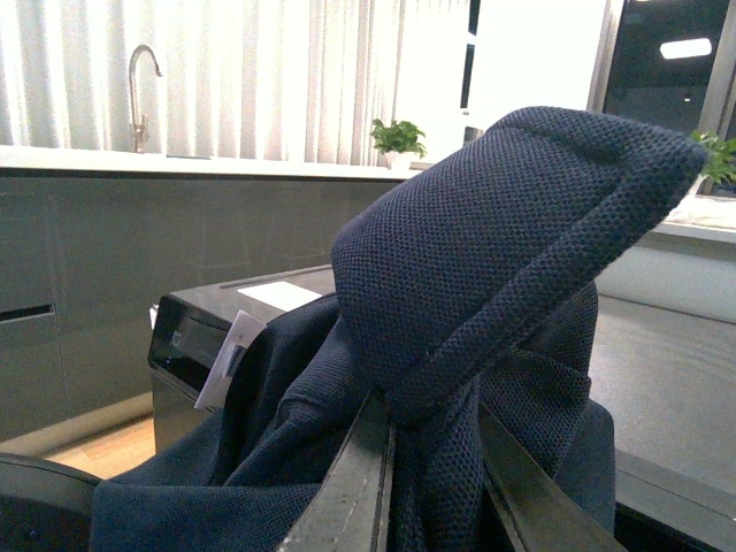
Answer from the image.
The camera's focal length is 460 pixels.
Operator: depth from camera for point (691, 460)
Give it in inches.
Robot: 12.6
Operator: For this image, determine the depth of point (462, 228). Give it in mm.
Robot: 75
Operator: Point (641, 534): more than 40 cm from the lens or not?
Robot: Nope
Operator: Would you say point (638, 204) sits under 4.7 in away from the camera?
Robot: Yep
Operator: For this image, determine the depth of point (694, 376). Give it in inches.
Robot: 18.8
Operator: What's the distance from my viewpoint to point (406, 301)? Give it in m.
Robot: 0.076
